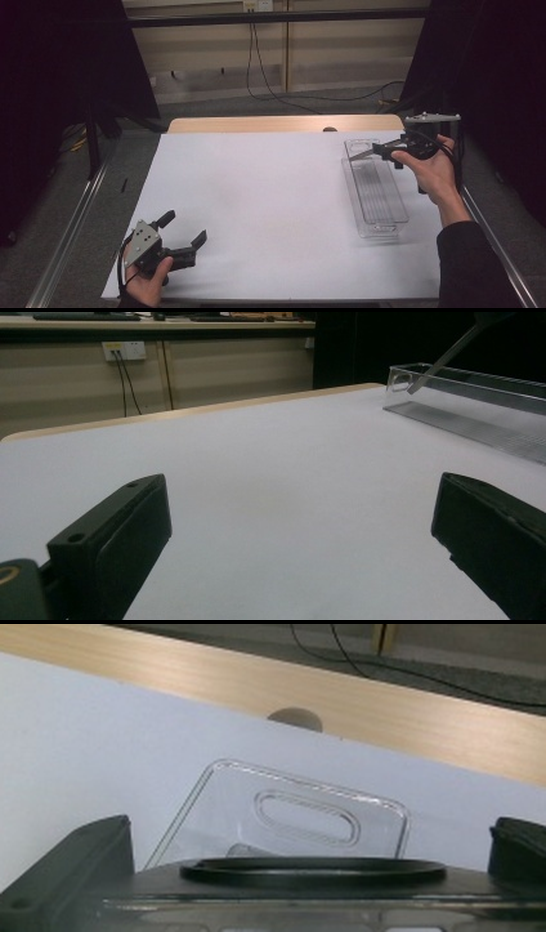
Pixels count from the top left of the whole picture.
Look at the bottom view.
How far from the camera would you say the point at (387, 770) is? Use centimetres.

About 31.0 centimeters

From this vantage point, how far off is the point at (468, 766)? Use centimetres.

About 34.0 centimeters

Tell me how far into the scene the point at (139, 695) sits, measured from the camera. Use centimetres.

About 37.5 centimeters

